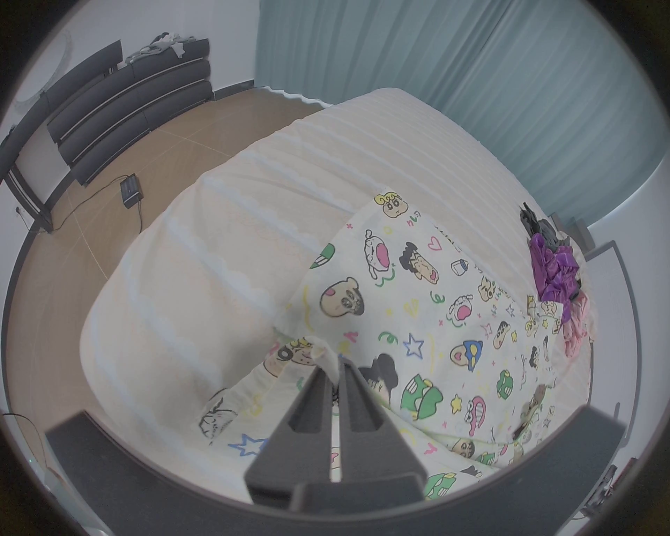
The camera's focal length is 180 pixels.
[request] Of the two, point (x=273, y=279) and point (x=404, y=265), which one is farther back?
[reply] point (x=404, y=265)
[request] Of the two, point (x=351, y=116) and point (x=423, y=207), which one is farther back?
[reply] point (x=351, y=116)
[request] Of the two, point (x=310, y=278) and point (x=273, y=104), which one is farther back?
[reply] point (x=273, y=104)
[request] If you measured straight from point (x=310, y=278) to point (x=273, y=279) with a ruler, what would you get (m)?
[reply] 0.036
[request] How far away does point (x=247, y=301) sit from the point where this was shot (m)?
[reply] 0.153
